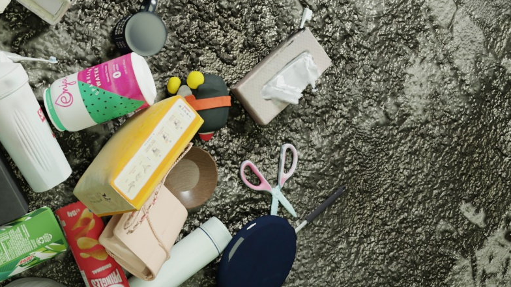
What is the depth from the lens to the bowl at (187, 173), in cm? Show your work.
Edges: (213, 158), (177, 198)
True size across the view ≈ 9.8 cm
Size in pixels = √((213 − 177)² + (198 − 158)²) = 54 px
Focal length ≈ 600 px
Distance = focal length × true size / size in pixels = 600 × 9.8 / 54 = 108.9 cm
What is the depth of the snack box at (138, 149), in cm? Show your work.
Edges: (183, 98), (94, 213)
True size across the view ≈ 23.5 cm
Size in pixels = √((183 − 94)² + (213 − 98)²) = 145 px
Distance = focal length × true size / size in pixels = 600 × 23.5 / 145 = 97.2 cm
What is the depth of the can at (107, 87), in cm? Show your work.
Edges: (47, 113), (152, 76)
True size across the view ≈ 18.0 cm
Size in pixels = √((152 − 47)² + (113 − 76)²) = 111 px
Distance = focal length × true size / size in pixels = 600 × 18.0 / 111 = 97.3 cm
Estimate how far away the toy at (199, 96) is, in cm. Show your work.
Edges: (170, 77), (212, 136)
True size across the view ≈ 12.7 cm
Size in pixels = √((212 − 170)² + (136 − 77)²) = 72 px
Distance = focal length × true size / size in pixels = 600 × 12.7 / 72 = 105.8 cm
